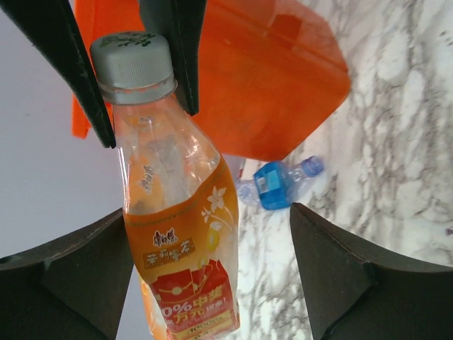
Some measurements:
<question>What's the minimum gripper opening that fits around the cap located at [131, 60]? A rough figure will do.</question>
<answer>0.03 m</answer>
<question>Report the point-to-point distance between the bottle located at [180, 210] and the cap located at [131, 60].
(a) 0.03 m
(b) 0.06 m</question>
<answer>b</answer>
